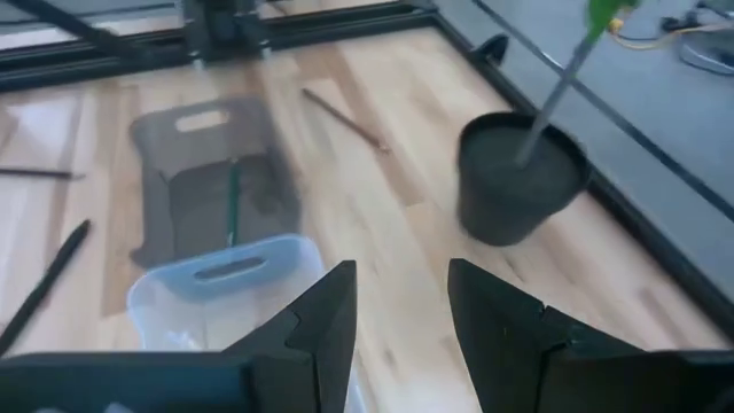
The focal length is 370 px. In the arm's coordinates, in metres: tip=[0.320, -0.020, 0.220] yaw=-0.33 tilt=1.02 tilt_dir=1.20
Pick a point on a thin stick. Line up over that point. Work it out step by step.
Thin stick: at (231, 201)
Spot straight below the gripper: below the picture
Offset right in the picture: about -0.153 m
Offset up in the picture: about 0.212 m
Picture right, in the arm's axes = (cos(yaw), sin(yaw)) = (cos(-0.33), sin(-0.33)) = (0.946, -0.324)
Picture up, in the arm's axes = (-sin(yaw), cos(yaw)) = (0.324, 0.946)
Move = offset right * picture right + offset up * picture up = -0.153 * (0.946, -0.324) + 0.212 * (0.324, 0.946) = (-0.076, 0.250) m
New position = tip + move = (0.320, -0.020) + (-0.076, 0.250) = (0.244, 0.230) m
Length of the move = sqrt((-0.076)^2 + 0.250^2) = 0.261 m
Lined up to begin with (within 0.02 m)? 0.261 >= 0.02, so no
